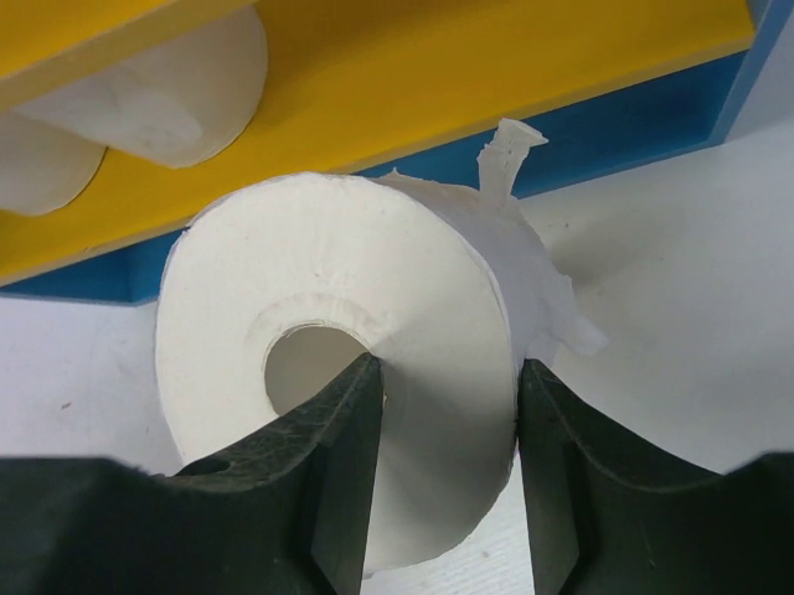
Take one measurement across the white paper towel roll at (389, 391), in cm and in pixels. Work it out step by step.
Physical size ≈ 10.3 cm
Edges: (323, 175), (439, 553)
Size in pixels = √((439 − 323)² + (553 − 175)²) = 395 px
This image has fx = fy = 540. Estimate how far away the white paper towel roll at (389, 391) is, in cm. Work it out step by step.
Distance = focal length × physical size ÷ size in pixels = 540 × 10.3 ÷ 395 = 14.1 cm
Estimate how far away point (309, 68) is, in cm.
29.2
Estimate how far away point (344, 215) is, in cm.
13.5
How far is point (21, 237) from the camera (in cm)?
34.4
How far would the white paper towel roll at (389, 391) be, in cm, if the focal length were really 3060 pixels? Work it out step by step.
Distance = focal length × physical size ÷ size in pixels = 3060 × 10.3 ÷ 395 = 79.8 cm
